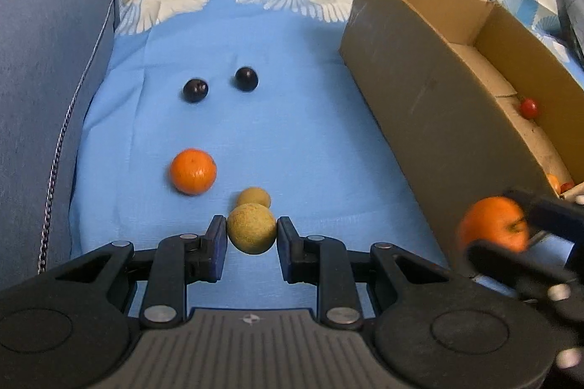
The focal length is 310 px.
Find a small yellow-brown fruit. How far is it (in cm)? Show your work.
Location: (251, 231)
Opposite edges: (249, 203), (255, 254)
Span in pixels = √((255 - 249)² + (254 - 203)²) = 51 px
True span ≈ 2.4 cm
Depth = focal length × true span / span in pixels = 310 × 2.4 / 51 = 14.6 cm
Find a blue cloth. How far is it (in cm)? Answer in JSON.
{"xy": [303, 128], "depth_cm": 32.1}
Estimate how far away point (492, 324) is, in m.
0.045
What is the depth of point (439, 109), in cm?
23.2
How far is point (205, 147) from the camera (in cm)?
29.4
